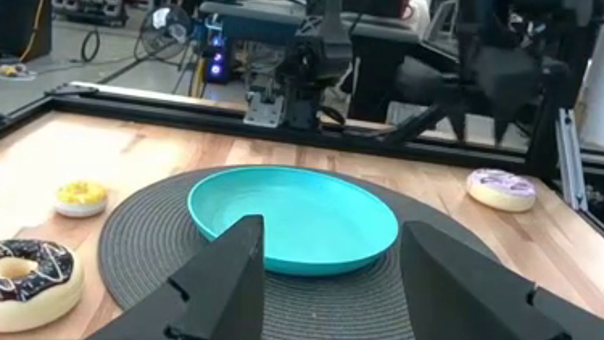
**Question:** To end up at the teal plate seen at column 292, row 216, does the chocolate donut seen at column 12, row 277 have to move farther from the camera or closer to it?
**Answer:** farther

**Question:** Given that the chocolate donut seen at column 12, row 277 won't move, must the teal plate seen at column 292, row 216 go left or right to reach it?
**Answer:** left

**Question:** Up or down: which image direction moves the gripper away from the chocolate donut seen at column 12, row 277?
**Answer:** up

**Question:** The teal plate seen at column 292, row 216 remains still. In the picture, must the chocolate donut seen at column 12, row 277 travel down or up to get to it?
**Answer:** up

